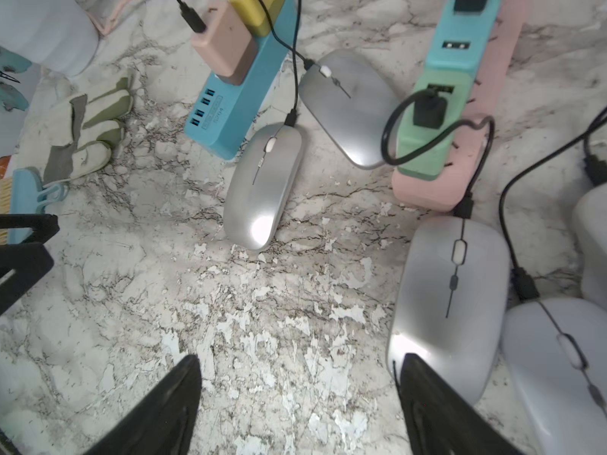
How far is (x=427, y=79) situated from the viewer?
0.451 feet

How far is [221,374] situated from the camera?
22.1cm

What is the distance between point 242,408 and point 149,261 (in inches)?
6.77

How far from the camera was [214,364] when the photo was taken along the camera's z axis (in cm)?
22.6

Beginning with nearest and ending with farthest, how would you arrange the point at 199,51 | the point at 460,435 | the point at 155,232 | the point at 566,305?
1. the point at 460,435
2. the point at 566,305
3. the point at 199,51
4. the point at 155,232

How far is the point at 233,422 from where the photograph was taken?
210 millimetres

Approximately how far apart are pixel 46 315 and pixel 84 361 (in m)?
0.099

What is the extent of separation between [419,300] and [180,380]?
5.46 inches

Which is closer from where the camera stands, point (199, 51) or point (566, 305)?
point (566, 305)

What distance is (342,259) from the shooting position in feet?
0.673

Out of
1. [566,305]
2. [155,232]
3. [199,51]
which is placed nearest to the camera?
[566,305]

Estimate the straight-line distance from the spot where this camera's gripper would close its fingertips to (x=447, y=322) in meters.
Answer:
0.107

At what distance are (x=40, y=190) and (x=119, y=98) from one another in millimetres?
188

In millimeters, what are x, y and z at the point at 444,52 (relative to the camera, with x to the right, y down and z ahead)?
(74, -87, 137)

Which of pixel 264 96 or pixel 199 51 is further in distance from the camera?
pixel 264 96

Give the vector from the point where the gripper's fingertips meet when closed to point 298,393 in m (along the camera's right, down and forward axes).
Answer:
(-0.001, 0.069, 0.102)

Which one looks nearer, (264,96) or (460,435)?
(460,435)

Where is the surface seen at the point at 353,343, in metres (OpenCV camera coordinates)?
(0.037, 0.080, 0.191)

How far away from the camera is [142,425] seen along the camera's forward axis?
0.219 ft

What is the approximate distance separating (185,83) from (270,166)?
0.186m

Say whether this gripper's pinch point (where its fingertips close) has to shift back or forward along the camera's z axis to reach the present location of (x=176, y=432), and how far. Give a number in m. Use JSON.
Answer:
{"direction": "back", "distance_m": 0.017}

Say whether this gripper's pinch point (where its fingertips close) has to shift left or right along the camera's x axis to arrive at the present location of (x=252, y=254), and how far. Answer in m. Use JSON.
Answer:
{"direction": "left", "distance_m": 0.044}

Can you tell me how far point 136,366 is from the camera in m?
0.254

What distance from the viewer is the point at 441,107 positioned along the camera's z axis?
11.8 cm

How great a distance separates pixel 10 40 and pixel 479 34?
1.770 feet

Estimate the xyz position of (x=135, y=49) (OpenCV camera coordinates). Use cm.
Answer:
(-24.7, -24.4, 36.1)

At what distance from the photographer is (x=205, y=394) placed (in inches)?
8.77
